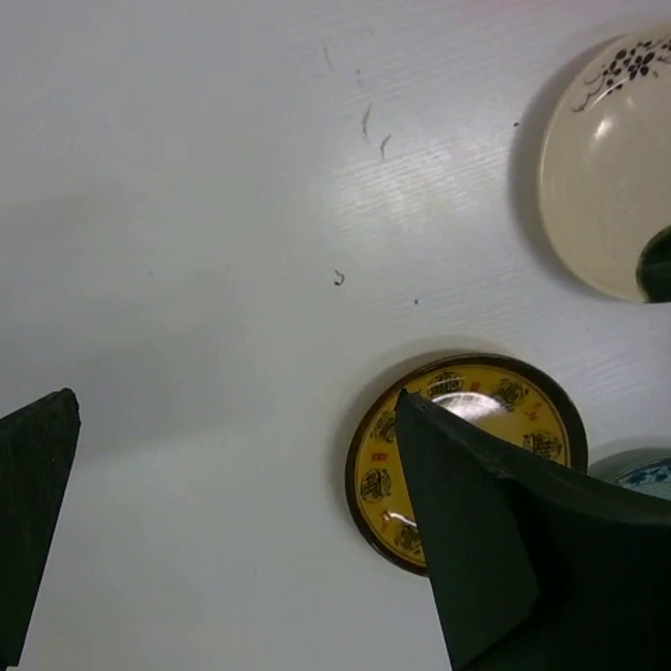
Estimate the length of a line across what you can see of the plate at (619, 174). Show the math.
Real size ~ 14.0 cm
Opposite edges: (619, 39), (619, 297)
Size in the image = 297 - 39 = 258 px
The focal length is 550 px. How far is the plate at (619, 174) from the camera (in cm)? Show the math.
Depth = focal length * real size / size in the image = 550 * 14.0 / 258 = 29.8 cm
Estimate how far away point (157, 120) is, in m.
0.30
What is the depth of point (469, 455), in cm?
9.8
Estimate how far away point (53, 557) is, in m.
0.36
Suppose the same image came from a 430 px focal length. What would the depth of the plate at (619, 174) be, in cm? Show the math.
Depth = focal length * real size / size in the image = 430 * 14.0 / 258 = 23.3 cm
